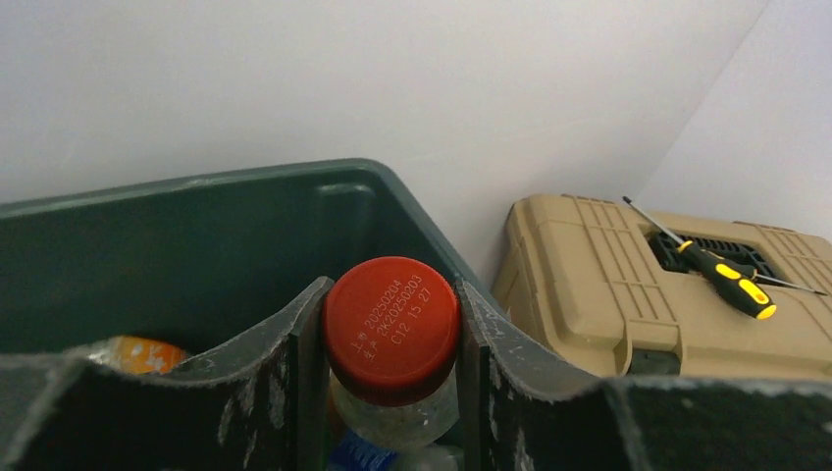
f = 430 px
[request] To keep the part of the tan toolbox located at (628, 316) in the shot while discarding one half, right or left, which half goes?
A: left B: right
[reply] A
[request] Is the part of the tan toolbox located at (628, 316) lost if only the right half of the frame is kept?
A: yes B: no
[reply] B
